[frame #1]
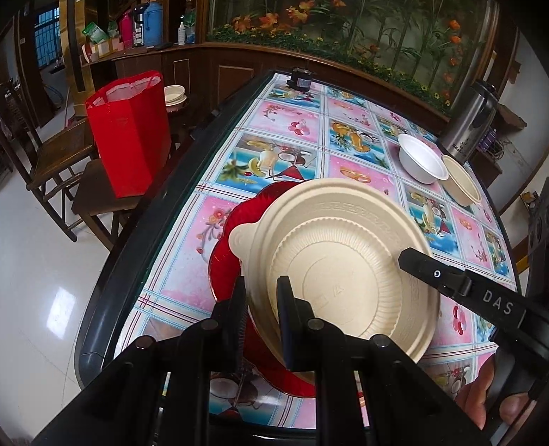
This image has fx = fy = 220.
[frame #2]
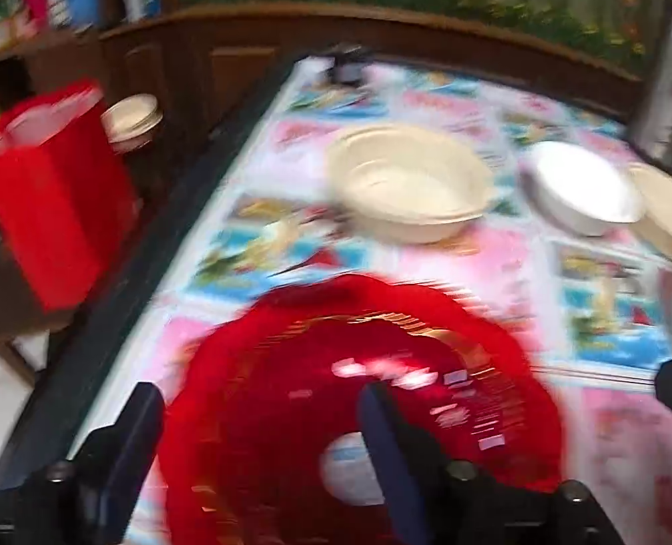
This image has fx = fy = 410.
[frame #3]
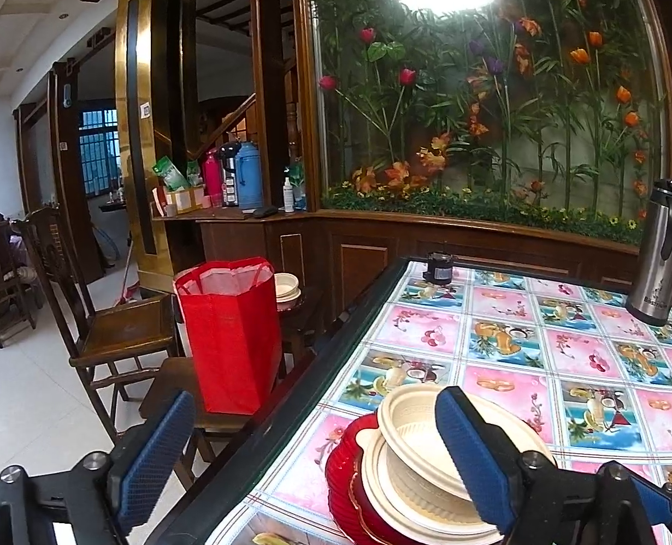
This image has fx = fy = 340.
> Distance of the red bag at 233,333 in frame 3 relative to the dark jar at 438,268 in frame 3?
0.447 metres.
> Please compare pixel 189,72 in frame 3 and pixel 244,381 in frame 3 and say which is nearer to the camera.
Pixel 244,381 in frame 3.
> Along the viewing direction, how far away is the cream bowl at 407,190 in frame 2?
0.381 metres.
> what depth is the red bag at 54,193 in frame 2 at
0.436 metres.
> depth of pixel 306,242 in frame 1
0.164 metres.
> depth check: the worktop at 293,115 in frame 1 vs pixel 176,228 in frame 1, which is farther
The worktop at 293,115 in frame 1.
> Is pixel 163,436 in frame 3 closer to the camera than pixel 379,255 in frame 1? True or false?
True.
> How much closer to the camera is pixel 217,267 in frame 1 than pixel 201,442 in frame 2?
0.026 metres.
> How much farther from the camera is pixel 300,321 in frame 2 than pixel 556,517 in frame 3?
0.186 metres.
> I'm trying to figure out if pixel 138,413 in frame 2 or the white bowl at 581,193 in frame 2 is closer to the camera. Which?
Pixel 138,413 in frame 2.
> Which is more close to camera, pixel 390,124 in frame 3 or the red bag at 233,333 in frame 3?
The red bag at 233,333 in frame 3.
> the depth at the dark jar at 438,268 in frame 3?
0.700 metres.
